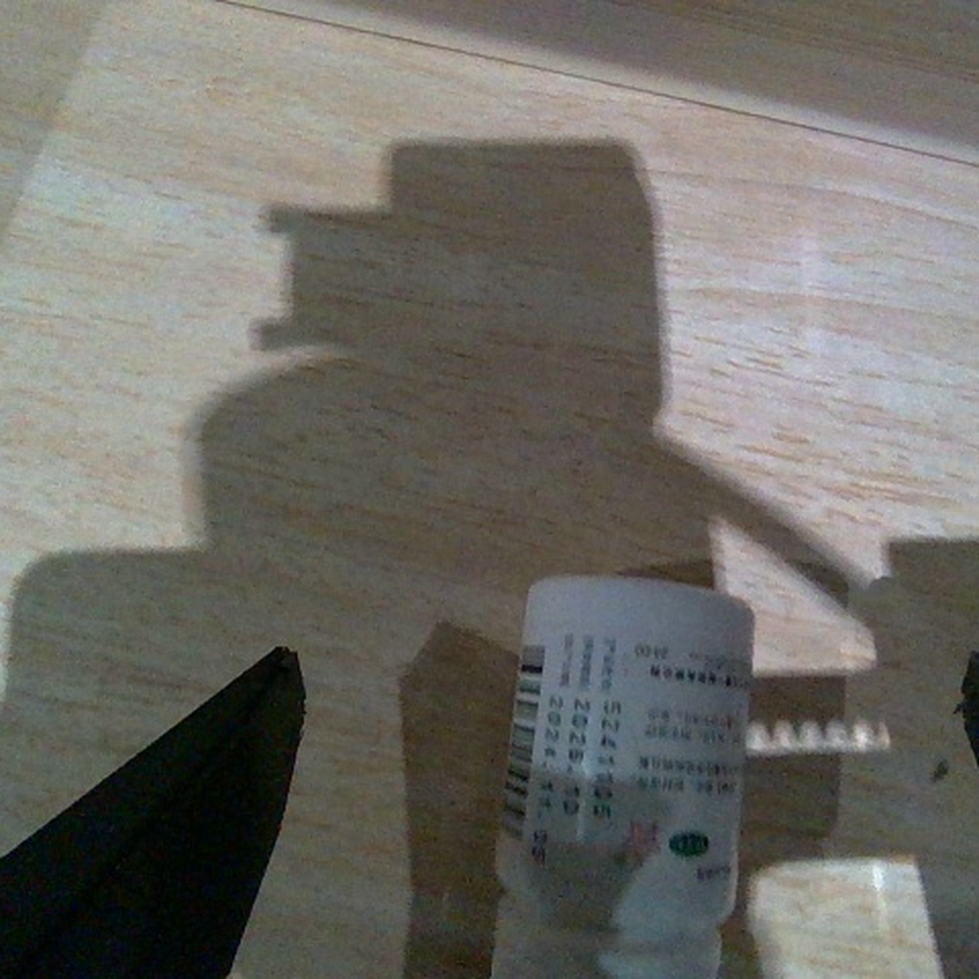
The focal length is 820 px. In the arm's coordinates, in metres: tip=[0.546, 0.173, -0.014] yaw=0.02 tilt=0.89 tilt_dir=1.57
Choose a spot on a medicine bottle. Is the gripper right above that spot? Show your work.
Medicine bottle: pixel (625, 796)
Where the gripper would land: (625, 681)
Offset right in the picture: about -0.001 m
Offset up in the picture: about -0.014 m
Picture right, in the arm's axes = (cos(yaw), sin(yaw)) = (cos(0.02), sin(0.02)) = (1.000, 0.020)
Picture up, in the arm's axes = (-sin(yaw), cos(yaw)) = (-0.020, 1.000)
Move = offset right * picture right + offset up * picture up = -0.001 * (1.000, 0.020) + (-0.014) * (-0.020, 1.000) = (-0.001, -0.014) m
Goal = tip + move = (0.546, 0.173) + (-0.001, -0.014) = (0.545, 0.159) m
Distance to move = sqrt((-0.001)^2 + (-0.014)^2) = 0.014 m
Lined up (within 0.02 m)? 0.014 < 0.02, so yes
